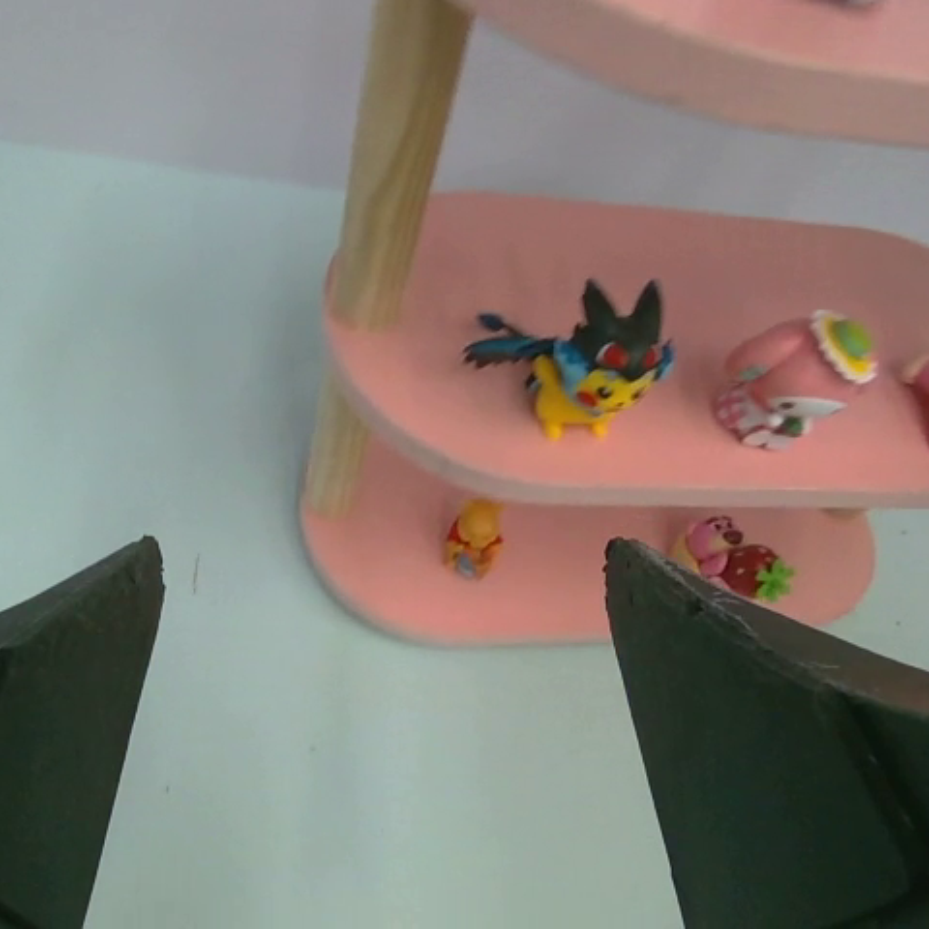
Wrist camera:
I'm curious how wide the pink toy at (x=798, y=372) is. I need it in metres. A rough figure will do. Around 0.04 m, I'd say.
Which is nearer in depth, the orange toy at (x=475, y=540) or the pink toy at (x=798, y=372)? It looks like the pink toy is nearer.
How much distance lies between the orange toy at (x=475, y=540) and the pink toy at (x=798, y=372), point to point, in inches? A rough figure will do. Straight line: 8 in.
